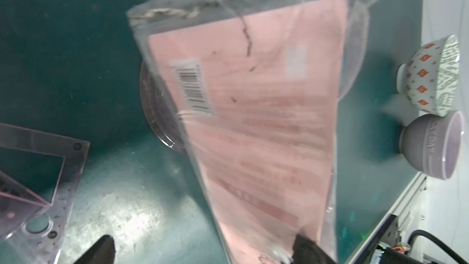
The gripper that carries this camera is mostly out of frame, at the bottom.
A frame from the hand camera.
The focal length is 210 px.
Query: Horizontal alignment with the lilac bowl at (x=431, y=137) requires moving which way, left or right?
Result: right
Query: How far does the arm still need to advance before the fingertips are even with the lilac bowl? Report lengths in millimetres. Roughly is fine. Write numbers in words.
Result: two hundred forty millimetres
